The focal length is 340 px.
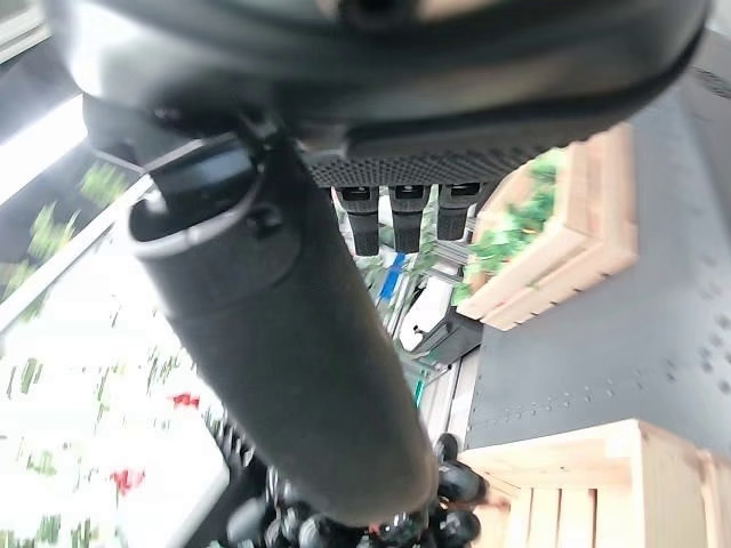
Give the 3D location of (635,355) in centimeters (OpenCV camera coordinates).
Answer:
(38.8, 10.4, 49.3)

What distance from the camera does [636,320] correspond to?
0.513 metres

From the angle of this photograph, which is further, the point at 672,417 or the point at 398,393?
the point at 672,417

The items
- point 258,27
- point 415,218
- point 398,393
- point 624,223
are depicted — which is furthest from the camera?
point 624,223

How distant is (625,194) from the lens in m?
0.591

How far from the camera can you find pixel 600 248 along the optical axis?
0.547 meters

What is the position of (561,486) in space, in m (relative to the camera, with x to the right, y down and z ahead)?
(0.270, 0.279, 0.471)

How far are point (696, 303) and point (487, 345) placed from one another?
1.829ft

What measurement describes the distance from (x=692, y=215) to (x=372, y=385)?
63.2 cm

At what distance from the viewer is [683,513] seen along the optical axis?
0.270 meters

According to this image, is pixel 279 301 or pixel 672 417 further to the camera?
pixel 672 417

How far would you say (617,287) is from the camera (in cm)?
57.1

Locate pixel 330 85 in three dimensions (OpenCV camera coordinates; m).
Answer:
(-0.004, -0.026, 0.046)

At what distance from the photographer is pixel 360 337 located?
7.1 centimetres

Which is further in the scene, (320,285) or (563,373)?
(563,373)

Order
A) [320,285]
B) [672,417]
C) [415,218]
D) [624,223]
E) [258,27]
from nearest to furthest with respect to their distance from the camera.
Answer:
[258,27] → [320,285] → [415,218] → [672,417] → [624,223]

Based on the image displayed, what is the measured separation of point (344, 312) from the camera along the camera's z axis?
66mm

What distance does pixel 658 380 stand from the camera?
445 mm

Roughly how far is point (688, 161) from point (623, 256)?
17.1cm

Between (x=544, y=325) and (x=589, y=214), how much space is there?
25.8cm

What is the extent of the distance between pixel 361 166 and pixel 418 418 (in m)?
0.069

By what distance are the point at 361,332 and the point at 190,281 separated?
33 mm

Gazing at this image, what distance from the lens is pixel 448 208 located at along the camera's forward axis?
6.33 inches
